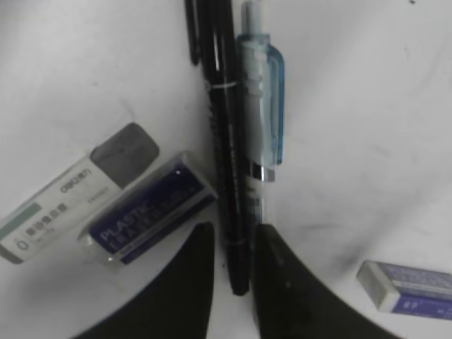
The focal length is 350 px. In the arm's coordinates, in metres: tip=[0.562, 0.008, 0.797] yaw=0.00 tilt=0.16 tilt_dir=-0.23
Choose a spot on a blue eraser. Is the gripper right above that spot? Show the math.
Blue eraser: at (149, 215)
Where the gripper would land: (228, 239)
Gap right in the picture ~ -0.028 m
Gap up in the picture ~ 0.011 m
Picture right, in the arm's axes = (cos(yaw), sin(yaw)) = (cos(0.00), sin(0.00)) = (1.000, 0.000)
Picture up, in the arm's axes = (-sin(yaw), cos(yaw)) = (0.000, 1.000)
Move = gap right * picture right + gap up * picture up = -0.028 * (1.000, 0.000) + 0.011 * (0.000, 1.000) = (-0.028, 0.011) m
Goal = tip + move = (0.562, 0.008) + (-0.028, 0.011) = (0.534, 0.019) m
Length of the move = sqrt((-0.028)**2 + 0.011**2) = 0.030 m
Lined up (within 0.02 m)? 0.030 >= 0.02, so no
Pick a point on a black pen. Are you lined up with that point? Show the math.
Black pen: at (224, 141)
Where the gripper would land: (228, 239)
Gap right in the picture ~ -0.001 m
Gap up in the picture ~ 0.039 m
Picture right, in the arm's axes = (cos(yaw), sin(yaw)) = (cos(0.00), sin(0.00)) = (1.000, 0.000)
Picture up, in the arm's axes = (-sin(yaw), cos(yaw)) = (0.000, 1.000)
Move = gap right * picture right + gap up * picture up = -0.001 * (1.000, 0.000) + 0.039 * (0.000, 1.000) = (-0.001, 0.039) m
Goal = tip + move = (0.562, 0.008) + (-0.001, 0.039) = (0.561, 0.047) m
Length of the move = sqrt((-0.001)**2 + 0.039**2) = 0.039 m
Lined up (within 0.02 m)? 0.039 >= 0.02, so no
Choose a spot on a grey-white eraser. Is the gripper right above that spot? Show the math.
Grey-white eraser: at (64, 201)
Where the gripper would land: (228, 239)
Gap right in the picture ~ -0.055 m
Gap up in the picture ~ 0.019 m
Picture right, in the arm's axes = (cos(yaw), sin(yaw)) = (cos(0.00), sin(0.00)) = (1.000, 0.000)
Picture up, in the arm's axes = (-sin(yaw), cos(yaw)) = (0.000, 1.000)
Move = gap right * picture right + gap up * picture up = -0.055 * (1.000, 0.000) + 0.019 * (0.000, 1.000) = (-0.055, 0.019) m
Goal = tip + move = (0.562, 0.008) + (-0.055, 0.019) = (0.507, 0.027) m
Length of the move = sqrt((-0.055)**2 + 0.019**2) = 0.058 m
Lined up (within 0.02 m)? 0.058 >= 0.02, so no
